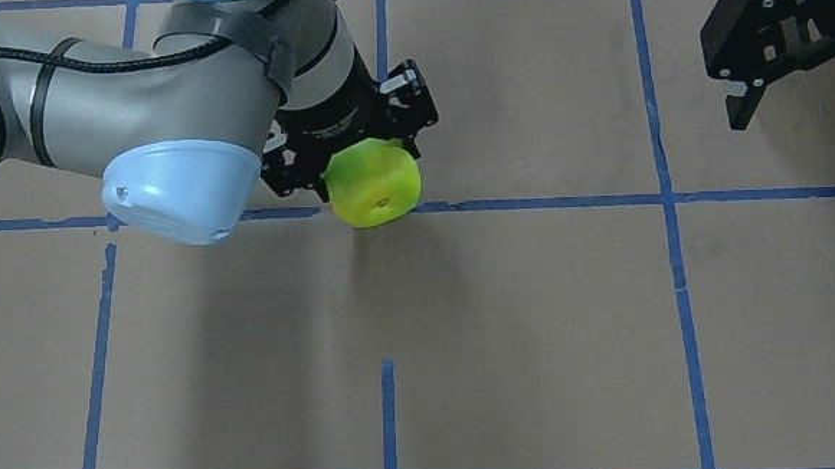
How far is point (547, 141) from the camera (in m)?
0.902
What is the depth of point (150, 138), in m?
0.522
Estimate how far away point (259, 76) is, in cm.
54.3
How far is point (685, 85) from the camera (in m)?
0.916
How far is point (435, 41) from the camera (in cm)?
95.5
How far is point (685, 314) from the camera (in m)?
0.831
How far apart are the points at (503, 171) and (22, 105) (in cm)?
47.1
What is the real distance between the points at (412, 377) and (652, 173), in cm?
28.2
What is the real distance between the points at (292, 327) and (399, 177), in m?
0.158
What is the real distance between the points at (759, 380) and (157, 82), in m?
0.544
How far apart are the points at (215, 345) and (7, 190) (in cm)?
24.9
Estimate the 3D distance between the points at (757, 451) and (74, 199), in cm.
61.3
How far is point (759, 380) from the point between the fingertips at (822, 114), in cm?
33.4
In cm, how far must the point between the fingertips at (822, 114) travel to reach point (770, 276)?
33.5
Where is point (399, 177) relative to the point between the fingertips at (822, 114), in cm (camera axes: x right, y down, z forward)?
-21.6, 2.1, 26.0
